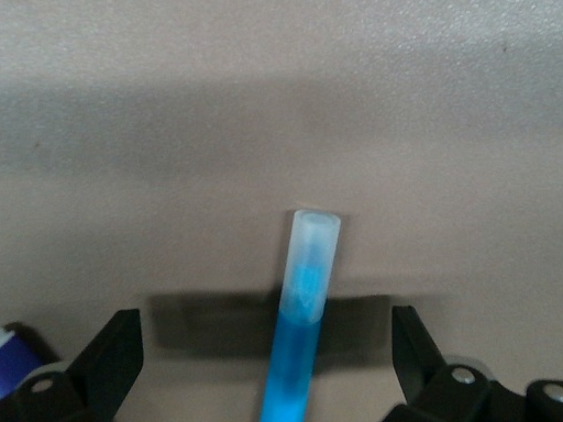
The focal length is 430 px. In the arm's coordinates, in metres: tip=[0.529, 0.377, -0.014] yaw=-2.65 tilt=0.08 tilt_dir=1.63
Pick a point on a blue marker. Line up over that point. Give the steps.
Blue marker: at (299, 333)
Where the gripper would land: (267, 314)
Error right in the image: about 0.014 m
Error up in the image: about 0.006 m, after correcting for the viewing angle (in raw pixels, the point is below the landing spot)
Image right, in the arm's axes = (cos(yaw), sin(yaw)) = (cos(-2.65), sin(-2.65)) = (-0.882, -0.472)
Image up, in the arm's axes = (-sin(yaw), cos(yaw)) = (0.472, -0.882)
Move = error right * image right + error up * image up = 0.014 * (-0.882, -0.472) + 0.006 * (0.472, -0.882) = (-0.010, -0.012) m
Goal = tip + move = (0.529, 0.377) + (-0.010, -0.012) = (0.519, 0.365) m
Distance to move = sqrt((-0.010)^2 + (-0.012)^2) = 0.016 m
Lined up to begin with (within 0.02 m)? 0.016 < 0.02, so yes
